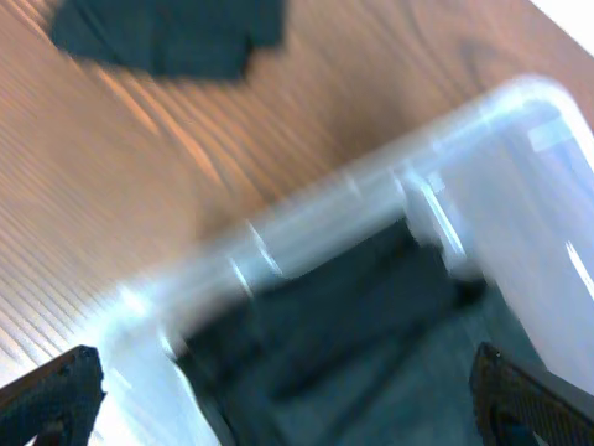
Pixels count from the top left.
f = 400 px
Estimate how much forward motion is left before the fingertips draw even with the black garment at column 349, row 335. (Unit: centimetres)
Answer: 14.9 centimetres more.
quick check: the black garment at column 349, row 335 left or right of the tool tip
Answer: The black garment at column 349, row 335? right.
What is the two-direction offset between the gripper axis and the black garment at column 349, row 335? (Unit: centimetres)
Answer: Move 5.1 centimetres right and 12.2 centimetres down.
